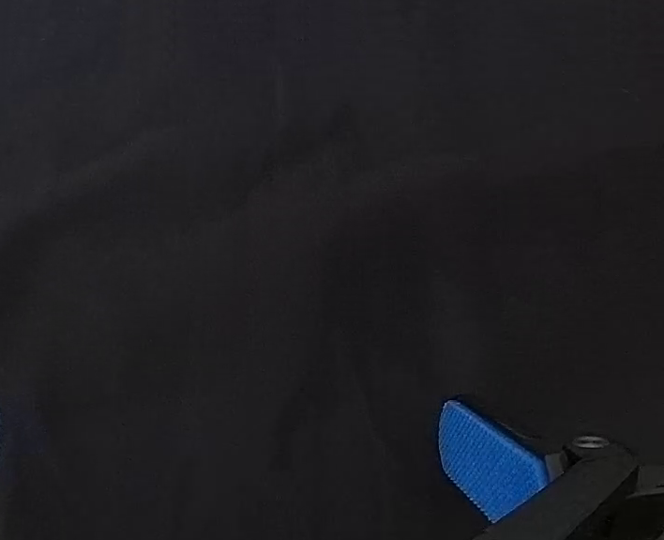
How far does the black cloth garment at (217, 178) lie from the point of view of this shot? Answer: It's roughly 18.2cm from the lens.
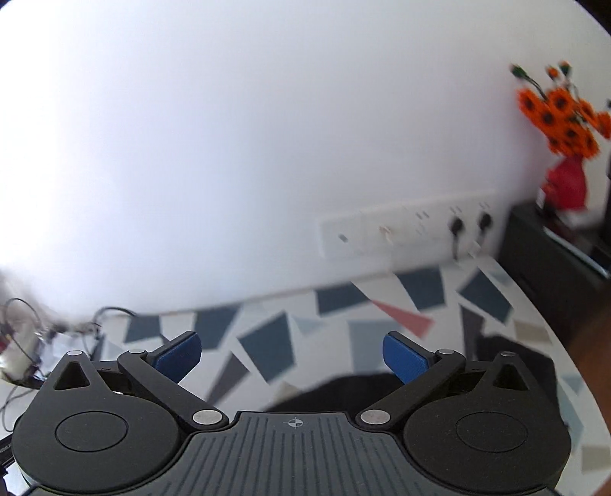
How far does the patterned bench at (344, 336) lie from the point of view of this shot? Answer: It's roughly 51.1cm from the lens.
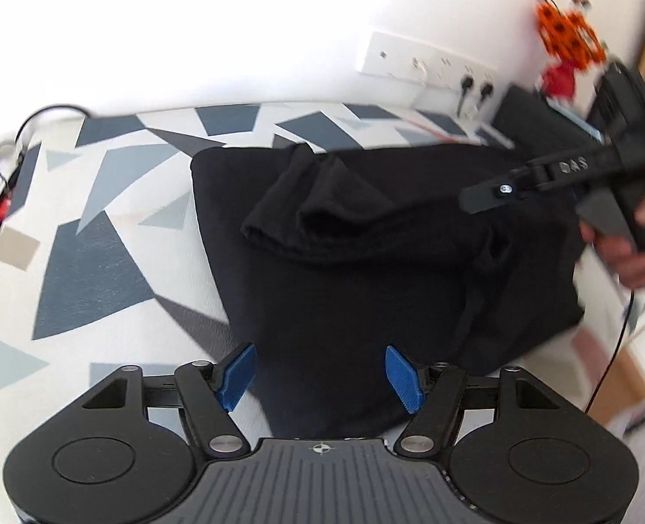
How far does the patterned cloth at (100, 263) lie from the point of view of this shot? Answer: It's roughly 22.5cm from the lens.
